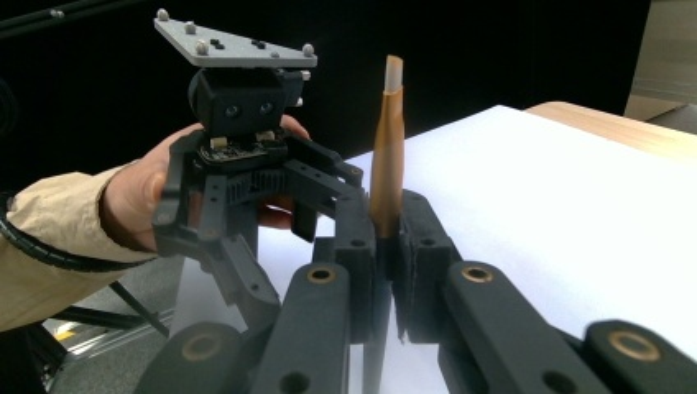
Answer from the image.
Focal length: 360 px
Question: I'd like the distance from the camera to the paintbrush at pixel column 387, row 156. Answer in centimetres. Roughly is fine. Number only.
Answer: 9

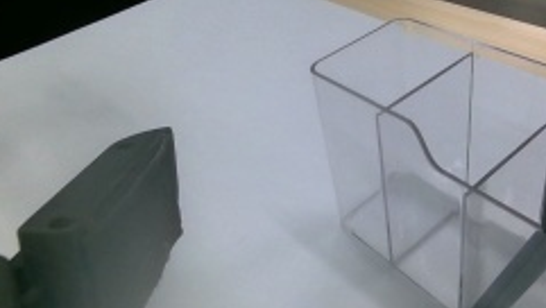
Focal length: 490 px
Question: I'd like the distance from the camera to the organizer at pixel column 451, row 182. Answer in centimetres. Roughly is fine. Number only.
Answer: 17

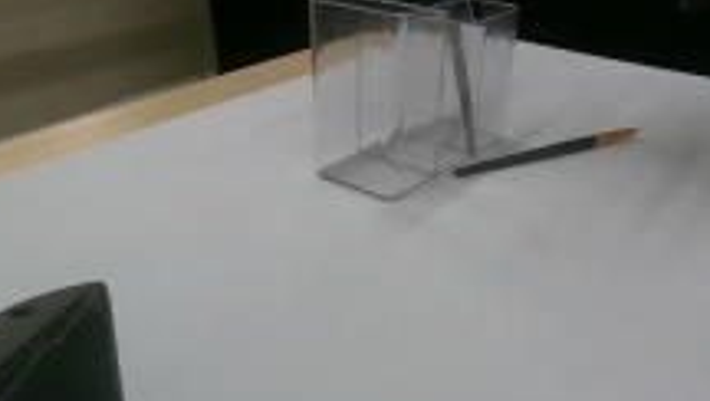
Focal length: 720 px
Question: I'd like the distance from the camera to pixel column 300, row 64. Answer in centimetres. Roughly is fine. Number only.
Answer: 68

